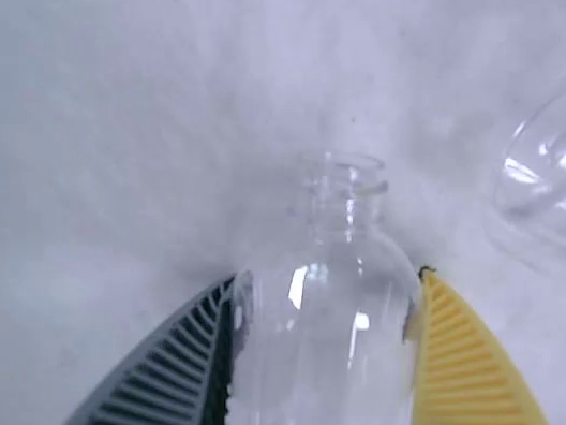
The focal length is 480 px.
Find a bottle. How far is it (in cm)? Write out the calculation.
Position in the image: (324, 377)
Opposite edges: (237, 308), (414, 315)
Size in the image = sqrt((414 - 237)^2 + (315 - 308)^2) = 177 px
Actual size ≈ 4.8 cm
Depth = focal length * actual size / size in the image = 480 * 4.8 / 177 = 13.0 cm
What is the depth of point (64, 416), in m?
0.141
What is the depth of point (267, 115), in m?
0.116
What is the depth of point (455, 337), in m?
0.115
